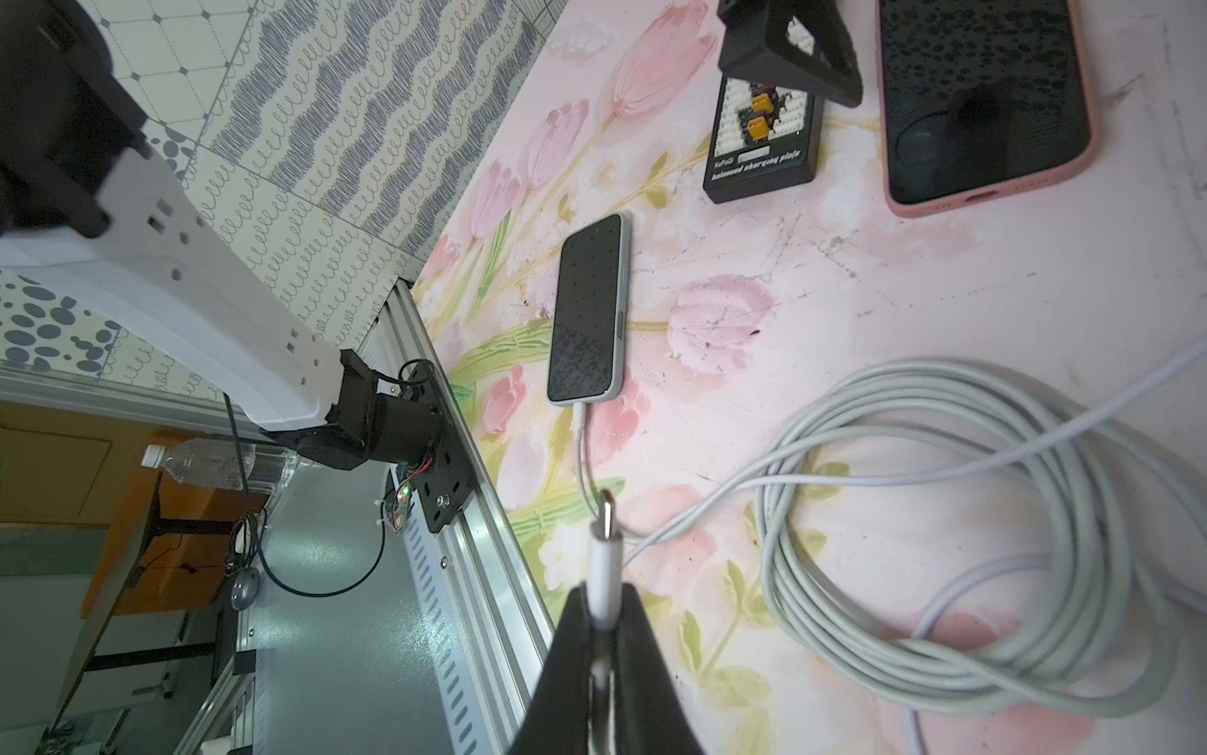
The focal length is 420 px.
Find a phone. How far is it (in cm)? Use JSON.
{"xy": [593, 268], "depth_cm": 35.7}
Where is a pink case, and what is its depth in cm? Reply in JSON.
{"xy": [1058, 174], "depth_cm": 18.2}
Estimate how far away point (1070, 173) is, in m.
0.182
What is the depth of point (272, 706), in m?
0.537
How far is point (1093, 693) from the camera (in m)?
0.143
